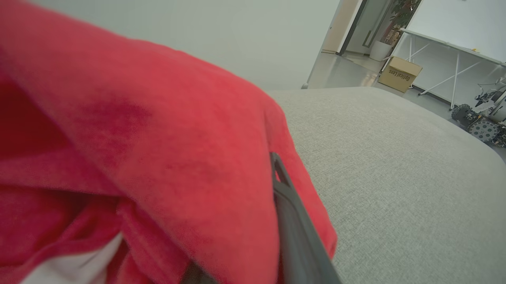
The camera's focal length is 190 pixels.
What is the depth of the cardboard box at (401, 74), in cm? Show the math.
Actual size ~ 36.5 cm
Opposite edges: (385, 68), (414, 80)
Size in the image = sqrt((414 - 385)**2 + (80 - 68)**2) = 31 px
Depth = focal length * actual size / size in the image = 190 * 36.5 / 31 = 223.7 cm
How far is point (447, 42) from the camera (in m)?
2.381
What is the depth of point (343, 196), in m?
0.215
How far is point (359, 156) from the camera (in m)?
0.287
